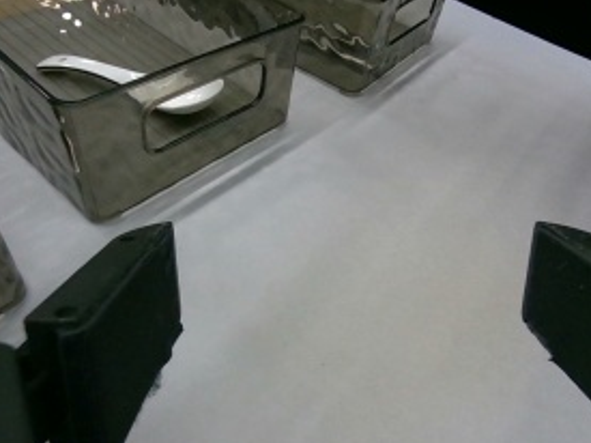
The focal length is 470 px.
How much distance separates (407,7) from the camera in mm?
354

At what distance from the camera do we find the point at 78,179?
226 mm

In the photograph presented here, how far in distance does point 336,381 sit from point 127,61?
0.909 ft

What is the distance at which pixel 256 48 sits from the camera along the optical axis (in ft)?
0.83

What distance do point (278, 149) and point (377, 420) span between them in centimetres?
17.8

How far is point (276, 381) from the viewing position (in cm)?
20.6

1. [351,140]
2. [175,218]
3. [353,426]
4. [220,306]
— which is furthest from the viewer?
[351,140]

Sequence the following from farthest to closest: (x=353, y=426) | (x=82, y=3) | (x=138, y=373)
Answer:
(x=82, y=3), (x=353, y=426), (x=138, y=373)

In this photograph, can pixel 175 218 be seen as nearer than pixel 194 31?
Yes

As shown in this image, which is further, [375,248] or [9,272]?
[375,248]

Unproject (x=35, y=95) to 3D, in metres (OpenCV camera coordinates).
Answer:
(-0.112, -0.054, 0.205)

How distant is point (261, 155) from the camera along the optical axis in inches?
11.87

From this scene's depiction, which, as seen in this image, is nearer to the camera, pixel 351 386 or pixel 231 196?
pixel 351 386

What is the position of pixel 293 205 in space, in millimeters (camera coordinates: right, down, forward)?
(-1, -10, 277)

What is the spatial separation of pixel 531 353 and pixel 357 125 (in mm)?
188

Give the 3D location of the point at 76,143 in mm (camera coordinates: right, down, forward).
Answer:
(-96, -34, 208)

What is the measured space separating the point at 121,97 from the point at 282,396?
147mm

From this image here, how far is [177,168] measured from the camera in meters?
0.27

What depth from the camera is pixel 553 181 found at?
1.065 feet

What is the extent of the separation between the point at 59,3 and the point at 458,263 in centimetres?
37.7

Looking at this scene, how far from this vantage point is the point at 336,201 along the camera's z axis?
0.931 ft

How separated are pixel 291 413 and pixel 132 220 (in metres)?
0.13

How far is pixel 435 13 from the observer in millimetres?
406
